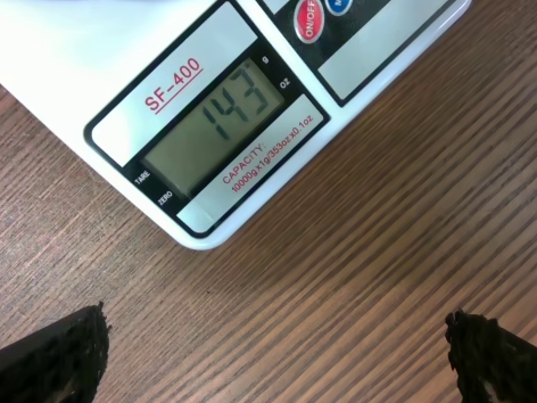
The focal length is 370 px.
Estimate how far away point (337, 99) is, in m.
0.136
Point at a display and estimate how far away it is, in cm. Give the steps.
Position in the image: (245, 99)
Opposite edges: (164, 180), (266, 78)
Span in the image = sqrt((266 - 164)^2 + (180 - 78)^2) = 144 px
Real span: about 5.1 cm
Depth = focal length * real span / span in the image = 370 * 5.1 / 144 = 13.1 cm
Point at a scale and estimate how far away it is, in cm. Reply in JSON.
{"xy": [197, 88], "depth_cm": 12.5}
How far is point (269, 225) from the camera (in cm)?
15.9
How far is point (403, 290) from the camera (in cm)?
17.4
